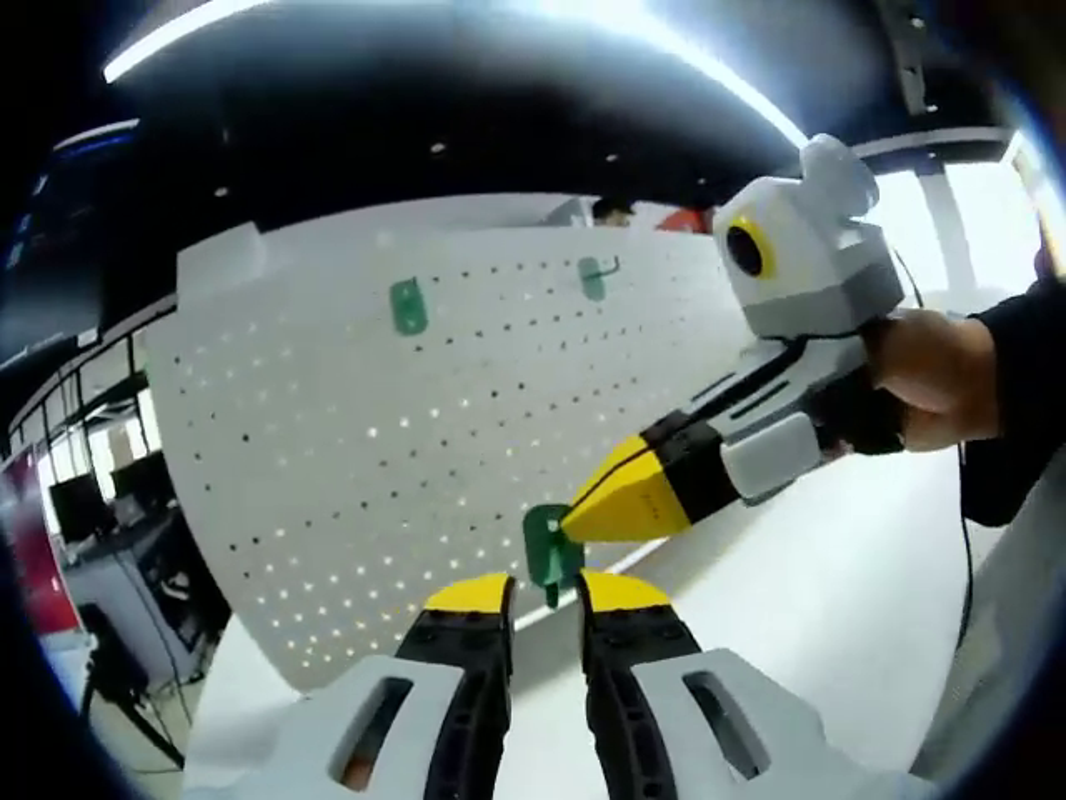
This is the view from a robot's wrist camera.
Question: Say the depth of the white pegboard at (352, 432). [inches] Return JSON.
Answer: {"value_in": 9.4}

